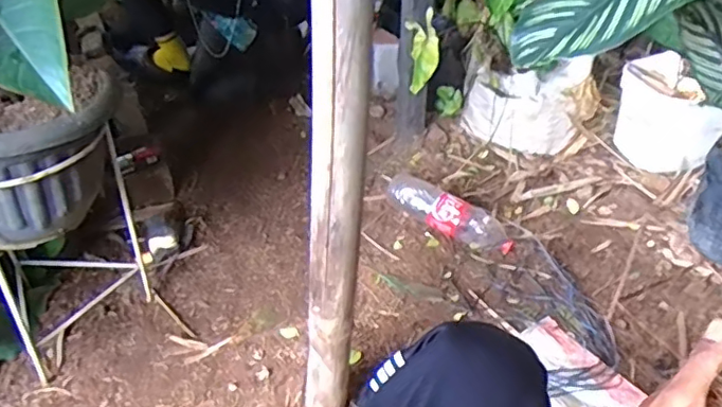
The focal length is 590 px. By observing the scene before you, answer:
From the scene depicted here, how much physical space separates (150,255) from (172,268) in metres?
0.063

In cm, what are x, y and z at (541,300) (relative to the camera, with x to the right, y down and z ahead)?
(36.7, 19.8, 121.5)

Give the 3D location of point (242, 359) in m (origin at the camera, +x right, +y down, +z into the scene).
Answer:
(-0.215, 0.285, 1.067)

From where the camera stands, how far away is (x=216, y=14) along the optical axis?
1680 millimetres

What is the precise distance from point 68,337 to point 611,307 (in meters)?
1.018

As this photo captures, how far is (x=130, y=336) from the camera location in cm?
108.1

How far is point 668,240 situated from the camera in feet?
4.540

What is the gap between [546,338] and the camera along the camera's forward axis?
1109mm

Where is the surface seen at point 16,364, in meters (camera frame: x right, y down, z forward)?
(-0.607, 0.283, 1.018)

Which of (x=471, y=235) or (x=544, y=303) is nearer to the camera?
(x=544, y=303)

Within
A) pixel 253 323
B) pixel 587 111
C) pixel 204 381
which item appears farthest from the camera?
pixel 587 111

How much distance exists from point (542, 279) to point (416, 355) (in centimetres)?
84.0

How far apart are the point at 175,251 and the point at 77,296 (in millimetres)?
211

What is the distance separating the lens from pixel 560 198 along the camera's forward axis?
1.521m

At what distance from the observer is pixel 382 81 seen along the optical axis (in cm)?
202.9

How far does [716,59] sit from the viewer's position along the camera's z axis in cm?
83.9

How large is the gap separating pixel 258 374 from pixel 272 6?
1.042 m

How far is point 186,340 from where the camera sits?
1096 millimetres

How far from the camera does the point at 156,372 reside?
1.037 metres

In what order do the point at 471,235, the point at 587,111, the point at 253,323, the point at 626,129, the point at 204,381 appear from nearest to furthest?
the point at 204,381
the point at 253,323
the point at 471,235
the point at 587,111
the point at 626,129

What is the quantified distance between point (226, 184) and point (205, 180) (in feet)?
0.174

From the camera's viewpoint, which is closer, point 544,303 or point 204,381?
point 204,381
